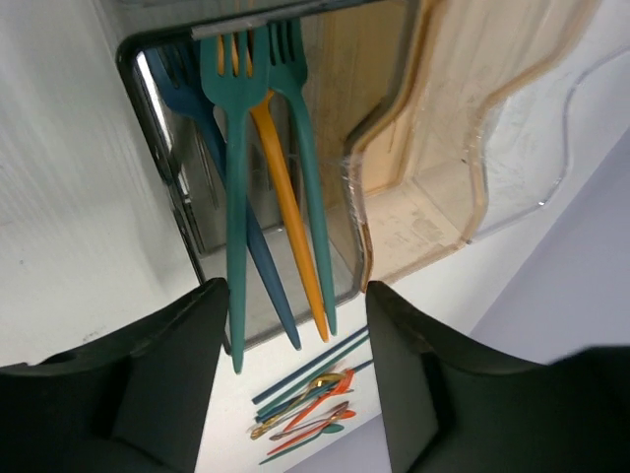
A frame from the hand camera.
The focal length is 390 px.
Q1. Based on this photo, does the end effector appear right of the teal fork seen at (232, 91)?
[A] Yes
[B] No
A1. A

Q2. Which sideways move, left or right, gets the gripper away from the dark blue plastic fork seen at (173, 68)?
[A] left
[B] right
A2. B

